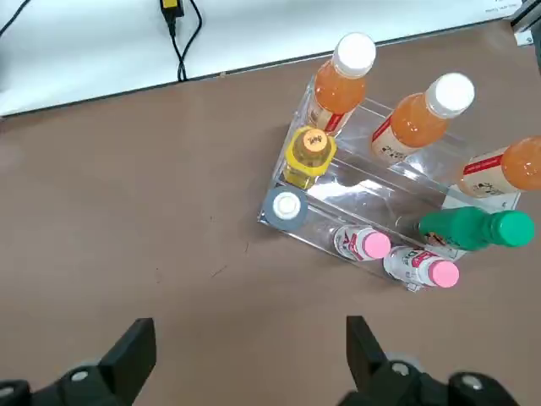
Measured in 3D, the distance from the spot at pixel (187,284) to the spot at pixel (217,211) is seven inches.
Measured in 3D, the distance from the spot at pixel (395,304) to the spot at pixel (439,55) is twenty-one inches.
Measured in 3D, the distance from the spot at pixel (72,263) to the spot at pixel (369,282) is twenty-five inches.
Relative to the camera, the spot at pixel (217,211) sits at a depth of twenty-seven inches.
The distance between the lens and the spot at pixel (72,263) is twenty-seven inches.
Out of the spot at pixel (369,282) and the spot at pixel (294,165), the one further from the camera is the spot at pixel (369,282).
The spot at pixel (439,55) sits twenty-eight inches from the camera.
The image puts the spot at pixel (187,284) at a depth of twenty-seven inches.
